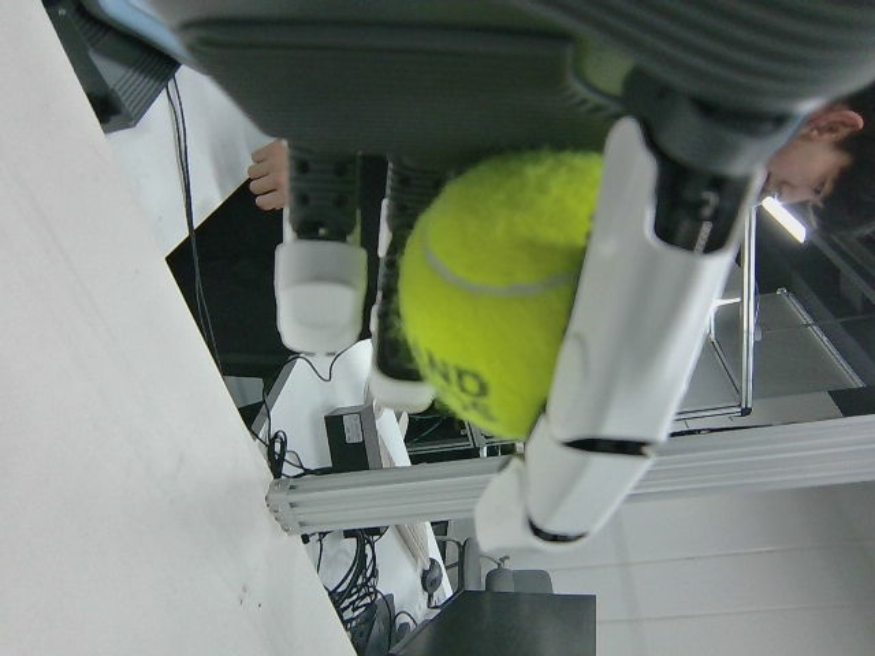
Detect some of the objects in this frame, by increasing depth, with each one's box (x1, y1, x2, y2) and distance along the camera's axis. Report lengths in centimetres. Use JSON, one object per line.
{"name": "black cable", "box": [267, 430, 287, 480], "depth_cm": 91.5}
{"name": "black box", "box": [324, 405, 381, 473], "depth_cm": 113.5}

